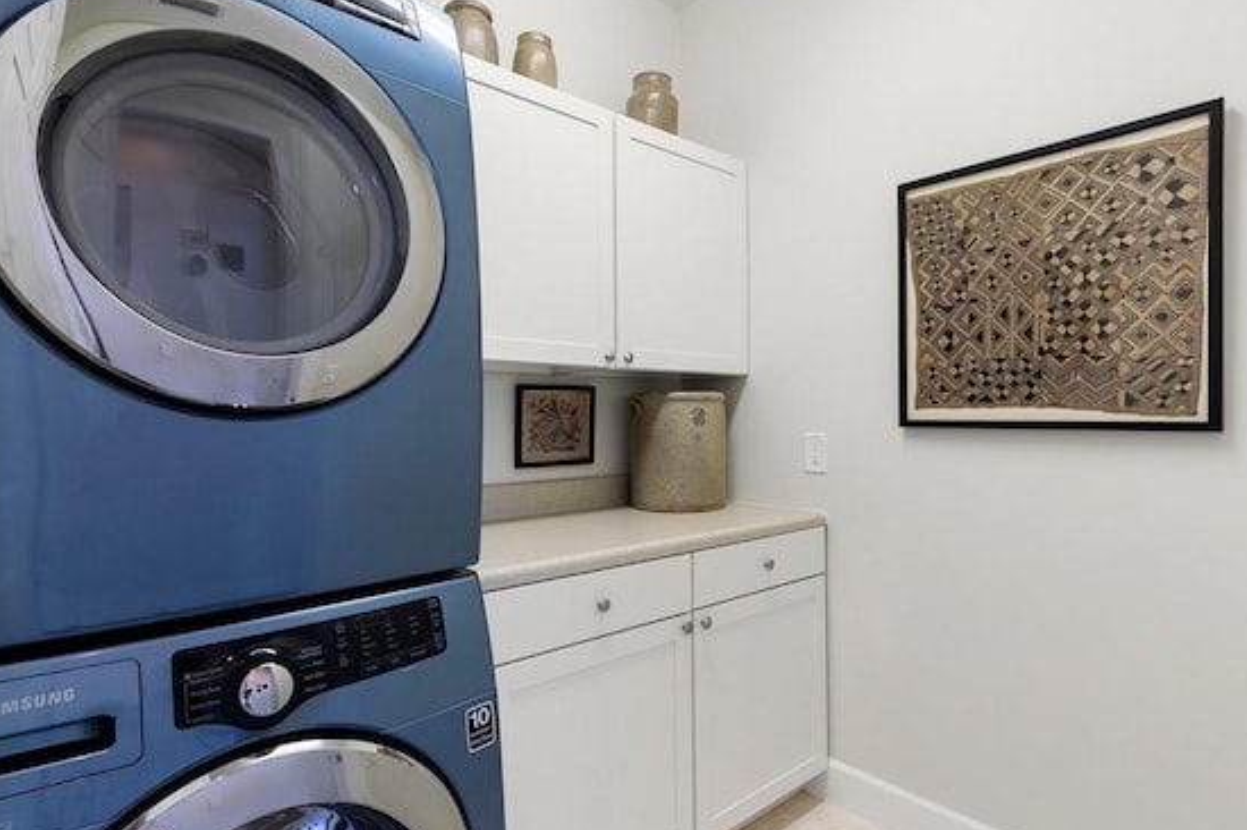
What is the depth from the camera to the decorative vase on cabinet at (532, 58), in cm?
184.5
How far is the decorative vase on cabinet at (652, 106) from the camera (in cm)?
209.8
